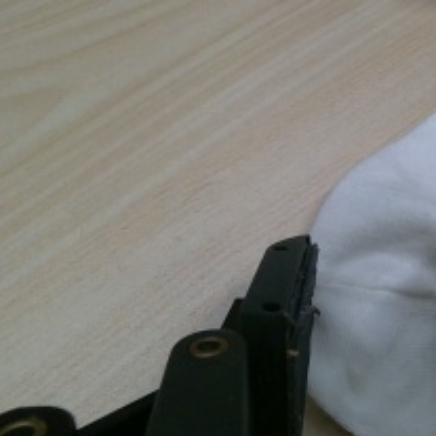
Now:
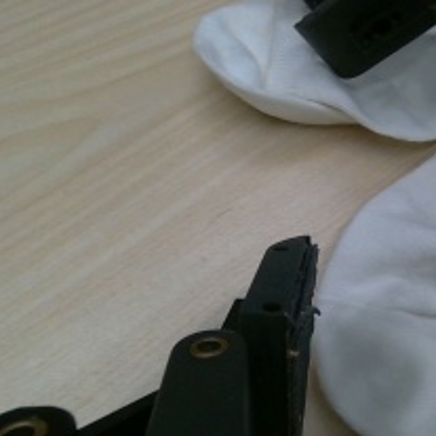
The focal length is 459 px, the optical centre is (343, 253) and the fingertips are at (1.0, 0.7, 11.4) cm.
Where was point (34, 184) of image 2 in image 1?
out of view
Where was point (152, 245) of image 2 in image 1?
[123, 225]
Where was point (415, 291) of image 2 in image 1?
[403, 268]
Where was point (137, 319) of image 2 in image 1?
[105, 306]
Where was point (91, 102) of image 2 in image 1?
[58, 71]
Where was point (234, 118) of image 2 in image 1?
[214, 85]
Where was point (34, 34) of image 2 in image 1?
out of view
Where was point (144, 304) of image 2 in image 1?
[112, 289]
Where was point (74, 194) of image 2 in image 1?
[37, 171]
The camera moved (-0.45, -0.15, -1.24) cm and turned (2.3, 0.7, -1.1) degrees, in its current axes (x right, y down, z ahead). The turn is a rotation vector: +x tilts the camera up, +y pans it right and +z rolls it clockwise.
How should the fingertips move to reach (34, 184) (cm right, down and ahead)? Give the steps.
In image 1: out of view, so can't triangulate
Depth by eye: about 14.0 cm
Right of the camera = (x - centre x) * depth / focal length = (34 - 343) * 14.0 / 459 = -9.4 cm
Down from the camera = (y - centre y) * depth / focal length = (184 - 253) * 14.0 / 459 = -2.1 cm
From the fingertips = (right, down, depth) - fingertips = (-9.4, -2.1, 14.0) - (1.0, 0.7, 11.4) = (-10.4, -2.8, 2.6) cm
Would the fingertips close on that exact spot? no
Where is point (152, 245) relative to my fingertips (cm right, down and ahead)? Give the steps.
In image 1: (123, 225)
Lens distortion: small
Corrected for the turn = (123, 225) rotated by (-2.3, -0.7, 1.1) degrees = (117, 239)
Shift in x = 117 - 152 = -35 px
Pixels from centre = 117 - 343 = -226 px
Depth = (focal length * move right - pixels from centre * move ahead) / shift = (459 * (-0.45) - (-226) * (-1.24)) / (-35) = (-206.55 - 280.24) / (-35) = -486.79 / (-35) = 13.9 cm
Right of the camera = (x - centre x) * depth / focal length = (152 - 343) * 13.9 / 459 = -5.8 cm
Down from the camera = (y - centre y) * depth / focal length = (245 - 253) * 13.9 / 459 = -0.2 cm
From the fingertips = (right, down, depth) - fingertips = (-5.8, -0.2, 13.9) - (1.0, 0.7, 11.4) = (-6.8, -0.9, 2.5) cm
Would the fingertips close on that exact spot? no
